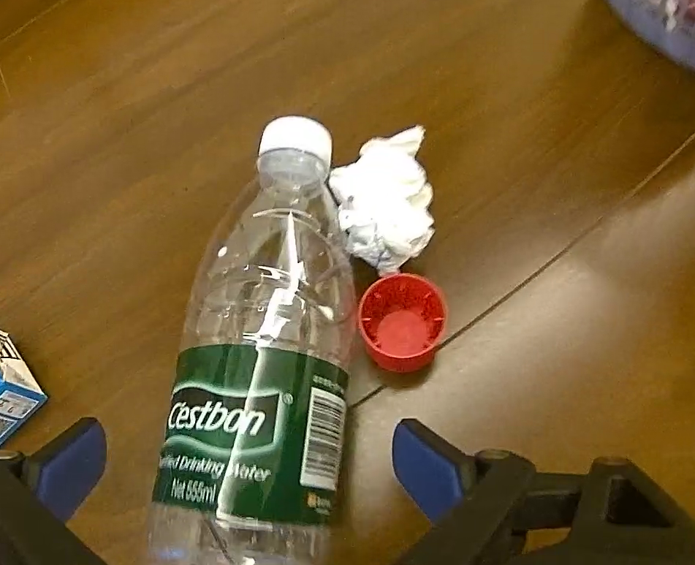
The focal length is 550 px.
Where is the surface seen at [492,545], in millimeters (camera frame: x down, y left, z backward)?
(40, -24, -74)

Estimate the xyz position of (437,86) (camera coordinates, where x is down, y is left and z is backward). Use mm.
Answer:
(-114, -55, -301)

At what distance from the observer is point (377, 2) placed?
0.34 metres

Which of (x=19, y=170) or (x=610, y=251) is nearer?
(x=610, y=251)

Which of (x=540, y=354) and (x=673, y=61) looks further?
(x=673, y=61)

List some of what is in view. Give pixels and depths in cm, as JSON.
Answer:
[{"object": "floor", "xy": [593, 283], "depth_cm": 24.1}]

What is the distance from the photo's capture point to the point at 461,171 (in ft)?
0.90

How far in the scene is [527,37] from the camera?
0.32m

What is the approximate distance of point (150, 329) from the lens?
24.9 centimetres

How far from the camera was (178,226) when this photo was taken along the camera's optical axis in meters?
0.27

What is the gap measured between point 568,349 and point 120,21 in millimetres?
385

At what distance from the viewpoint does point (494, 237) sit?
25.5 centimetres

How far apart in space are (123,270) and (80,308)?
31 mm

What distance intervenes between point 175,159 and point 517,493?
0.869 feet

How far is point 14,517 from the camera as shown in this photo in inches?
2.58

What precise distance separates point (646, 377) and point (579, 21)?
24.6cm

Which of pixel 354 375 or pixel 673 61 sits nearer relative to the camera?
pixel 354 375

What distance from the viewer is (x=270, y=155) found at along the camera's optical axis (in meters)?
0.22
